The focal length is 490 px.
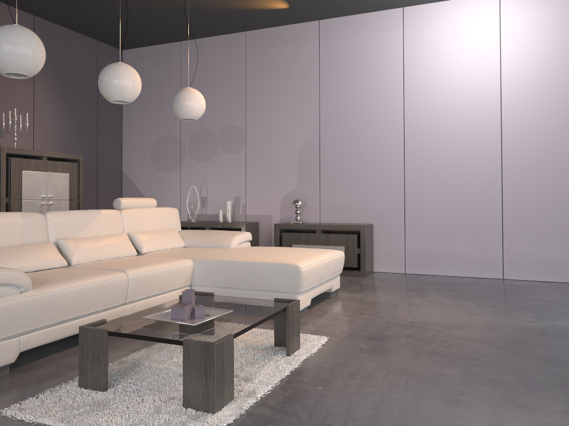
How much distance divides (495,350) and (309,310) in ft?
4.58

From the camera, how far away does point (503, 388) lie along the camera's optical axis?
86.2 inches

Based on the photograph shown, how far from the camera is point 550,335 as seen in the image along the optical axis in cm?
302

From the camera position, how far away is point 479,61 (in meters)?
5.22

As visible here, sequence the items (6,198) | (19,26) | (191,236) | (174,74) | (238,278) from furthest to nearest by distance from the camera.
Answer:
1. (174,74)
2. (6,198)
3. (191,236)
4. (238,278)
5. (19,26)

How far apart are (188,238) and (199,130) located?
242 cm

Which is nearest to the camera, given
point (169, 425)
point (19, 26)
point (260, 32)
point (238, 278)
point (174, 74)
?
point (169, 425)

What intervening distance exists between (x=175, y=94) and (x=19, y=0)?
244cm

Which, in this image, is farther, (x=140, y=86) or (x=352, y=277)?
(x=352, y=277)

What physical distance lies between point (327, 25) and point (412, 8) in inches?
39.6

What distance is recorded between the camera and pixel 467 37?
208 inches

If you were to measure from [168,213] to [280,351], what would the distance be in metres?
2.28

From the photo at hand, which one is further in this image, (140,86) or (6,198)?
(6,198)

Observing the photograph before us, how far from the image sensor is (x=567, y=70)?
4.90m

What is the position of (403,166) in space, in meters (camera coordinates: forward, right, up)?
(5.52, 1.34, 0.25)

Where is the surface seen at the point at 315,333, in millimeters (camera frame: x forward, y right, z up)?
(3078, 193, -908)

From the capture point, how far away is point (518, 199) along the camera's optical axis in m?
5.05

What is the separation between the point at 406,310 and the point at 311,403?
6.11ft

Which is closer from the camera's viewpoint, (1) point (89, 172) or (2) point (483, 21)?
(2) point (483, 21)

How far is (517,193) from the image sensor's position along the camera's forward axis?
5059mm

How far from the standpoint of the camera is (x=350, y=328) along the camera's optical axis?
3207mm

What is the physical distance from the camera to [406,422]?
1857 mm

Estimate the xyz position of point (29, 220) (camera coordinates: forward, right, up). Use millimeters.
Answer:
(3214, -1667, -208)
